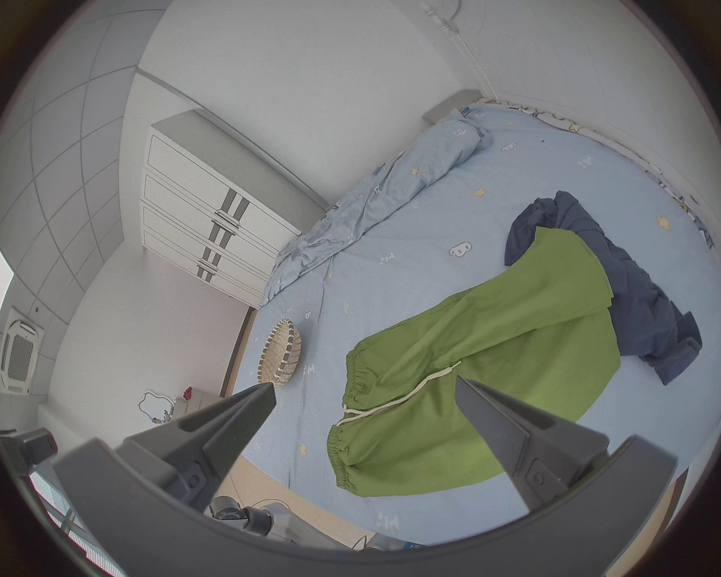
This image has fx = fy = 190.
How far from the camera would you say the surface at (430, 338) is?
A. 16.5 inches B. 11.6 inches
B
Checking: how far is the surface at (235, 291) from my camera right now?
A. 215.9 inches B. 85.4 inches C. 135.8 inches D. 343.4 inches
B
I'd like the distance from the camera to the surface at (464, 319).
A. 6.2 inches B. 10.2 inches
B
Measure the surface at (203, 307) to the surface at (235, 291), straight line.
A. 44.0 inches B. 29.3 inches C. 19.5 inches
A
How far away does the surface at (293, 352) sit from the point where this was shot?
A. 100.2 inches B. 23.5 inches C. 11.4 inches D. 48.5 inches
B
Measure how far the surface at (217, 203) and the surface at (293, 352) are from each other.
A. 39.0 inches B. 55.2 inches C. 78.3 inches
B
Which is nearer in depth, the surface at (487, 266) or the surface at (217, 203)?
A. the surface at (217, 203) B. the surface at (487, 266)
B
